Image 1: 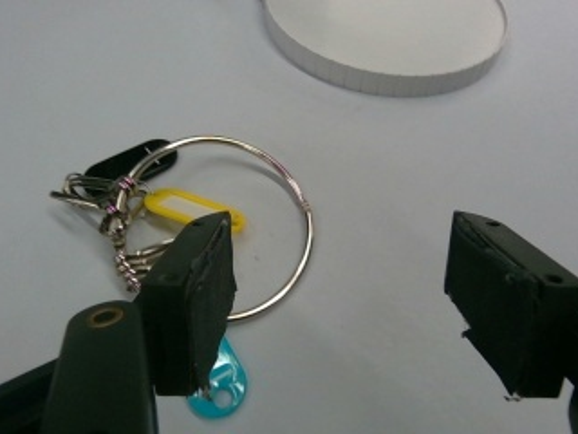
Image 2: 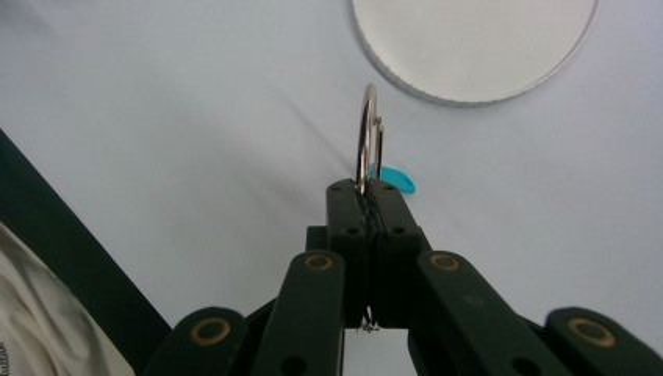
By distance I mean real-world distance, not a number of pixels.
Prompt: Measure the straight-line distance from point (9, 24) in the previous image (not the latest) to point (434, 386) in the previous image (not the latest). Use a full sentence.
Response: Taking depth into account, point (9, 24) in the previous image (not the latest) and point (434, 386) in the previous image (not the latest) are 33 cm apart.

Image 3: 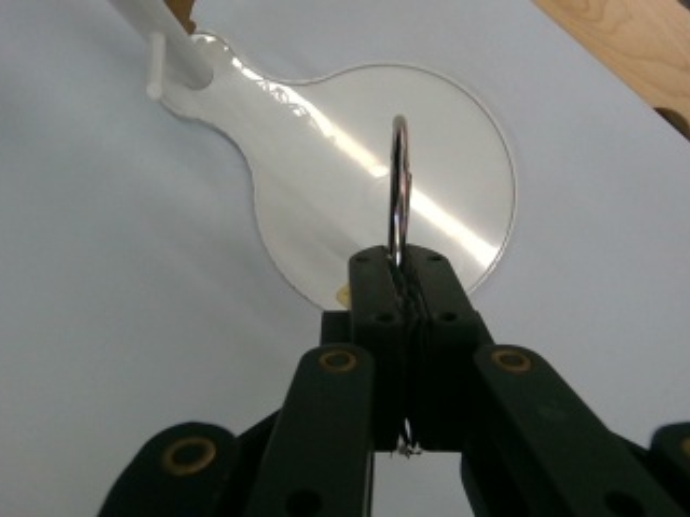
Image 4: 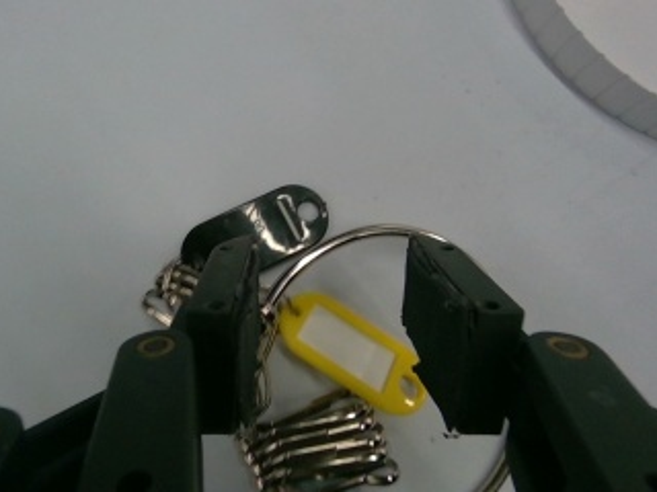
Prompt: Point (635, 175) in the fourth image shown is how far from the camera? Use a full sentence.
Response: The picture puts point (635, 175) in the fourth image shown at a depth of 16 cm.

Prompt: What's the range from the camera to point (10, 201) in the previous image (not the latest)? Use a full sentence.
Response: Point (10, 201) in the previous image (not the latest) is at a depth of 32 cm.

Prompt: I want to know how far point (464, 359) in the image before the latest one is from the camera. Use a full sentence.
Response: The estimated depth of point (464, 359) in the image before the latest one from the camera is 8 cm.

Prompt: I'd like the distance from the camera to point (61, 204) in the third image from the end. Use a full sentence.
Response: The distance from the camera to point (61, 204) in the third image from the end is 28 cm.

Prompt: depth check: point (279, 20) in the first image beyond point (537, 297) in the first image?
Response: Yes

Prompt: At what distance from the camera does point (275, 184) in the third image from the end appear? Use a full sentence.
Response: The camera is separated from point (275, 184) in the third image from the end by 26 cm.

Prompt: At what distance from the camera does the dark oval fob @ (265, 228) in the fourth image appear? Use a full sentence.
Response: From the lens, the dark oval fob @ (265, 228) in the fourth image is about 14 cm away.

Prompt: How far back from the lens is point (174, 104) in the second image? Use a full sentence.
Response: The camera is separated from point (174, 104) in the second image by 26 cm.

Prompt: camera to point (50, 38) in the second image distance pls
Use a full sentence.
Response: Measured from the camera, point (50, 38) in the second image is 27 cm away.

